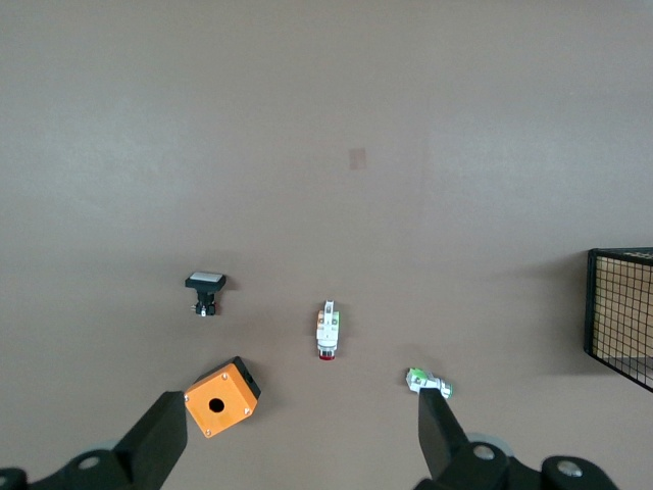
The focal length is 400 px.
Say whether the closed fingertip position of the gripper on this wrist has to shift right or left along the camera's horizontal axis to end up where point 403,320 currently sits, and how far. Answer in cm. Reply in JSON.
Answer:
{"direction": "right", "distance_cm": 12.0}

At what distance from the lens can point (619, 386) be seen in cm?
58.5

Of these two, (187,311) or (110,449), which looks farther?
(187,311)

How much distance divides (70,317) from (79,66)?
0.37 m

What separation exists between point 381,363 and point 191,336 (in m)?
0.29

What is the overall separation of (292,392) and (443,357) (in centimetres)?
23.5

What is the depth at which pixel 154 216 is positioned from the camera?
0.58m

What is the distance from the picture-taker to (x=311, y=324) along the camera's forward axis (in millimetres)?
592

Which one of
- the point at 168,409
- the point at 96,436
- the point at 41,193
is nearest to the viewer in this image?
the point at 168,409

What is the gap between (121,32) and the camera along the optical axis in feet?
1.82

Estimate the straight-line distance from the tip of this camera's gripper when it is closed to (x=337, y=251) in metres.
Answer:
0.42

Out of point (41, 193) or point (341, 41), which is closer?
point (341, 41)

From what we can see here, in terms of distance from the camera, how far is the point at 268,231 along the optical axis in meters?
0.58

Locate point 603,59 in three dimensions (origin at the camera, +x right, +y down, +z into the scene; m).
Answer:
(0.375, -0.260, 0.537)

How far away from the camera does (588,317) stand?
1.875 ft

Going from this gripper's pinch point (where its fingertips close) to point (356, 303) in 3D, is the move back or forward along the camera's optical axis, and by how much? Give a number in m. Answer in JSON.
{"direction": "forward", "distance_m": 0.422}

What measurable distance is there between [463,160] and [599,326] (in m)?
0.30

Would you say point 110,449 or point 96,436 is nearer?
point 110,449

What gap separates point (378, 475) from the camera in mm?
615

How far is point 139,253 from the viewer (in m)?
0.59

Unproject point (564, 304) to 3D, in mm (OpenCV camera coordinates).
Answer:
(344, 81, 575)

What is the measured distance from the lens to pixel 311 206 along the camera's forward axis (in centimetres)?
57.3

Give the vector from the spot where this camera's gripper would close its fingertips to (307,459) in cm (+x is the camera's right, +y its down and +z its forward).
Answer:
(-2.4, 26.7, 45.2)

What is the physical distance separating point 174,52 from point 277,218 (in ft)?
0.90

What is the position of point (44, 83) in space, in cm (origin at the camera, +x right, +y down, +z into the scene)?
(-41.2, -24.0, 56.6)

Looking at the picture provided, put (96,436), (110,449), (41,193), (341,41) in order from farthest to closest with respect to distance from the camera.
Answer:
(96,436) > (41,193) > (341,41) > (110,449)

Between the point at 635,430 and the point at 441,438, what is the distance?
0.67m
